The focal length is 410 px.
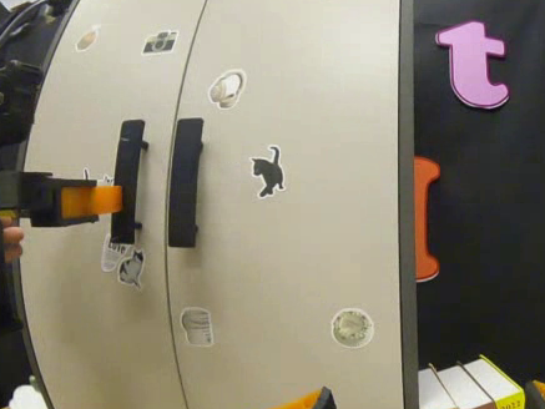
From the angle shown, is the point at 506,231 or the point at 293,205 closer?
the point at 293,205

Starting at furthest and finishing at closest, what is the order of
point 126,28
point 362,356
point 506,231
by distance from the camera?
point 506,231 → point 126,28 → point 362,356

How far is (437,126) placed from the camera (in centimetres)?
83.3

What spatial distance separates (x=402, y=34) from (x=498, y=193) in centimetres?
54.7

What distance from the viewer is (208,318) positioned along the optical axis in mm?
406

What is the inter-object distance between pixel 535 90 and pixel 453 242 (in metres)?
0.489

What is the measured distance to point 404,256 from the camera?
375mm

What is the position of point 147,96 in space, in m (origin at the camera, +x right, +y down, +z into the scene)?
(-0.158, -0.138, 0.447)

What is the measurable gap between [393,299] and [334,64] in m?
0.290

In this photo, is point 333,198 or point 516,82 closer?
point 333,198

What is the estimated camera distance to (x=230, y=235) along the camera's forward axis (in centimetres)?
40.8

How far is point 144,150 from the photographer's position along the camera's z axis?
431 mm

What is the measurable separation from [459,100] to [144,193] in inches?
29.30

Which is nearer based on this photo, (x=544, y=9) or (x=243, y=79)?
(x=243, y=79)

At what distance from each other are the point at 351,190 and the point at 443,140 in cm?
54.9

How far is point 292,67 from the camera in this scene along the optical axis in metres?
0.417

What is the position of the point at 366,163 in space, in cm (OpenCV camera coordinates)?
(9.3, -4.6, 39.0)

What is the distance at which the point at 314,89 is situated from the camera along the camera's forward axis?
1.343 feet

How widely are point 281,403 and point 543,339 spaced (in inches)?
25.70

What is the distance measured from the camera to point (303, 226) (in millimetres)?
395

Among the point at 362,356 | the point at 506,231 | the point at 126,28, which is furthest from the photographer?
the point at 506,231

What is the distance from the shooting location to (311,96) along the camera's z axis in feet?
1.342

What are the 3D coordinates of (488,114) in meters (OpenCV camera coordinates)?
(0.488, -0.246, 0.806)
